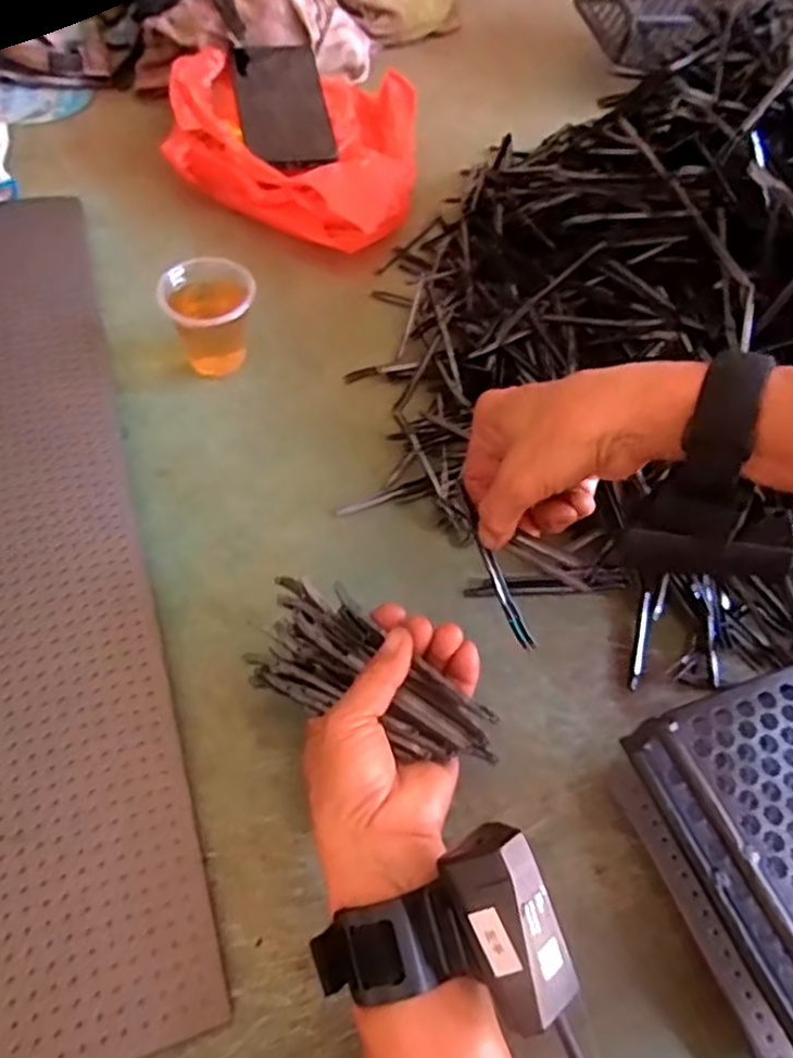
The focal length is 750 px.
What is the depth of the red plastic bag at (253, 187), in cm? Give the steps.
Edges: (160, 149), (416, 149)
Physical span ~ 22.0 cm
Span in the image = 416 - 160 = 256 px
Distance from the camera = focal length * physical span / span in the image = 750 * 22.0 / 256 = 64.5 cm
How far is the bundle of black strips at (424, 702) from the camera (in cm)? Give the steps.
Edges: (270, 639), (496, 758)
Physical span ~ 12.6 cm
Span in the image = sqrt((496 - 270)**2 + (758 - 639)**2) = 255 px
Distance from the camera = focal length * physical span / span in the image = 750 * 12.6 / 255 = 37.1 cm
